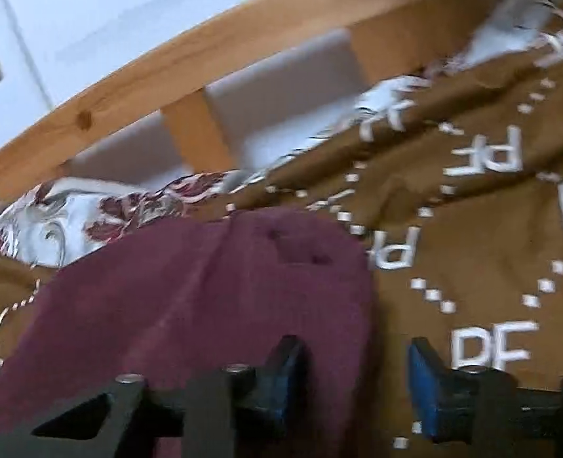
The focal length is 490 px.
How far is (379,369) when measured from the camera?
7.25 inches

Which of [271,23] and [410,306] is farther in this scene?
[271,23]

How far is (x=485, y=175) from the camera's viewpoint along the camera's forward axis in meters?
0.199

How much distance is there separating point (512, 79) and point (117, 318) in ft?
0.686

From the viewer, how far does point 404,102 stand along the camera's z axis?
0.785ft

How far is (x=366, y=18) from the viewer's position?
38.5cm

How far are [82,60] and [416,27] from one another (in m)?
0.377

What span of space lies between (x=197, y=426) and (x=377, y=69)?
1.260ft

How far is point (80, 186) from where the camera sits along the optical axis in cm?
50.9

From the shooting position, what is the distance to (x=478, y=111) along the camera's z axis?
0.218 m

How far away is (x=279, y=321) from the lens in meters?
0.154

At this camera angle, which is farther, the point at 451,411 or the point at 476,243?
the point at 476,243

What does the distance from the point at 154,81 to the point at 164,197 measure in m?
0.112

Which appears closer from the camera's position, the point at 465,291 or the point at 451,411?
the point at 451,411

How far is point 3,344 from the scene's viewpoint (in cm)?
38.5

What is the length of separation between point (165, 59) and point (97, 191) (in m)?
0.161

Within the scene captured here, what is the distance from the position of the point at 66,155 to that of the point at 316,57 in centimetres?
28.9

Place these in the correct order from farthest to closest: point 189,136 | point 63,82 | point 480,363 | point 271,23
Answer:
point 63,82 > point 189,136 > point 271,23 > point 480,363

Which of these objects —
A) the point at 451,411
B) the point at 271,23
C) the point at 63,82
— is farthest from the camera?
the point at 63,82

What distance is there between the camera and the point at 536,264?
0.173 meters

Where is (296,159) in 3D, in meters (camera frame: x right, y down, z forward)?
(0.008, -0.040, 0.286)

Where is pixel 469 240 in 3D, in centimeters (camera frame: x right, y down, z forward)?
(8.0, 0.5, 19.8)

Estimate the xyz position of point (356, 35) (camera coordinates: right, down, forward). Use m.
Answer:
(0.061, -0.167, 0.395)
